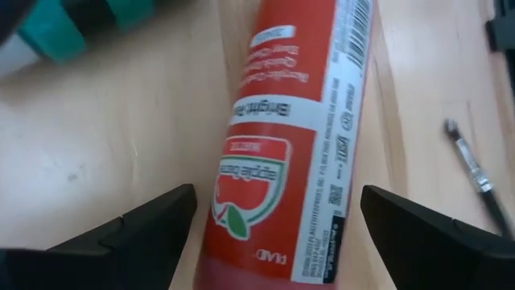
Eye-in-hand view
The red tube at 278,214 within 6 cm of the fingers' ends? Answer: Yes.
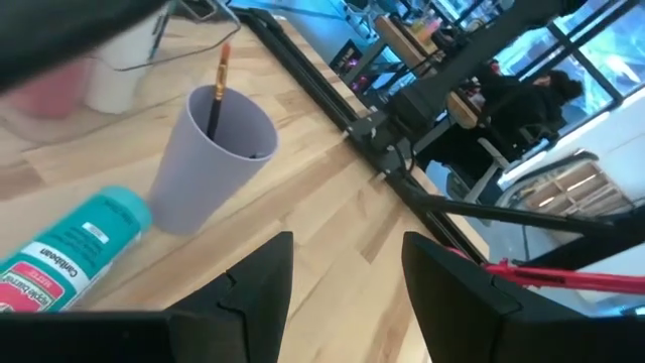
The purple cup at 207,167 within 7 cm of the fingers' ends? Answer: No.
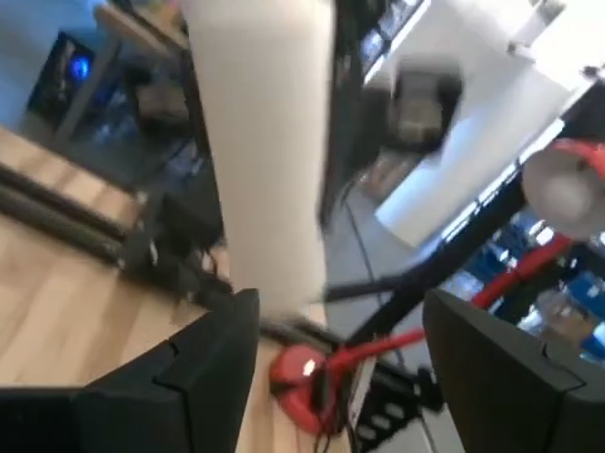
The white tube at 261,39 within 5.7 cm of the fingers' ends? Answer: No.
